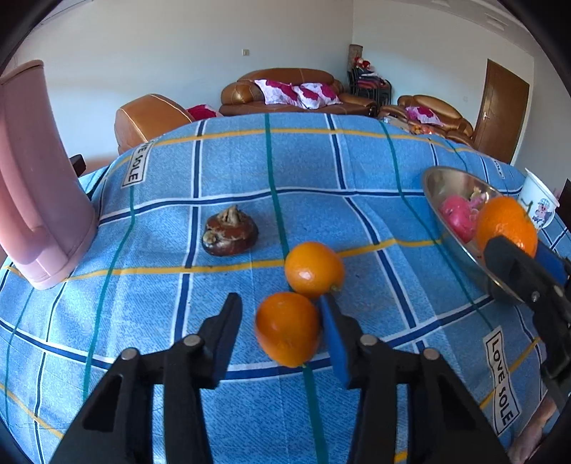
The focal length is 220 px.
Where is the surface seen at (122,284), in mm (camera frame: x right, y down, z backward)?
(-128, 33, -143)

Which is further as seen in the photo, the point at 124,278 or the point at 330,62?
the point at 330,62

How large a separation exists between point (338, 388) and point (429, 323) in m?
0.08

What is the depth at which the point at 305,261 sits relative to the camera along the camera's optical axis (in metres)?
0.13

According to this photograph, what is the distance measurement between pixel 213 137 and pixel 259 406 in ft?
0.82

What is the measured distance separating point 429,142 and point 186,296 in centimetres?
35.0

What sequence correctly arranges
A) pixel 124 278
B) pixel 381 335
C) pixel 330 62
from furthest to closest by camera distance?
pixel 330 62, pixel 124 278, pixel 381 335

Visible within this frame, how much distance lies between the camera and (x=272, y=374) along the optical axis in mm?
110

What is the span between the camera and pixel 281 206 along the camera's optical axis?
0.20 meters

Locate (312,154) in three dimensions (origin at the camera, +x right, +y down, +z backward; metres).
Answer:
(0.037, -0.100, -0.227)

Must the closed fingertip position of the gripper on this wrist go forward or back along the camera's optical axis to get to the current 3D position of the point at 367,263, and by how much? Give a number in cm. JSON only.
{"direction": "forward", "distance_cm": 3.4}

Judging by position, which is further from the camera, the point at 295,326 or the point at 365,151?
the point at 365,151

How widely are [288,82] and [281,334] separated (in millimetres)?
2906

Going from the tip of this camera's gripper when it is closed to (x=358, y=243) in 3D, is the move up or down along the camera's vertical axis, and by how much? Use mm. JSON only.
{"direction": "up", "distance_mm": 35}

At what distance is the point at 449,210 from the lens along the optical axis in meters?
0.16

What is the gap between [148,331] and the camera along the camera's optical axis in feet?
0.39

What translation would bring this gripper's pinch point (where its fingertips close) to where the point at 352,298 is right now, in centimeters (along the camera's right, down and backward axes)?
(5.1, 0.4, -1.4)

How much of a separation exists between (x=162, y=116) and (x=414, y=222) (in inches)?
44.59

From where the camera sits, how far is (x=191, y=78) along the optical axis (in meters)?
1.67

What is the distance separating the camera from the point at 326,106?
85.95 inches

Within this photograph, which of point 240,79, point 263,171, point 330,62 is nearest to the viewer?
point 263,171

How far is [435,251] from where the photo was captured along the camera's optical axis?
173mm

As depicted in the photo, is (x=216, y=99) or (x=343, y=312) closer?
(x=343, y=312)

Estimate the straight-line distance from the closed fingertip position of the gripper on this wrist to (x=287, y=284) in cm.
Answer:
2.5

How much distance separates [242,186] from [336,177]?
103 millimetres

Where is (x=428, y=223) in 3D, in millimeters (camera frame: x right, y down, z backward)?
(164, -22, -200)

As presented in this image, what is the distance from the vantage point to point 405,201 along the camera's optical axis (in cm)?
22.6
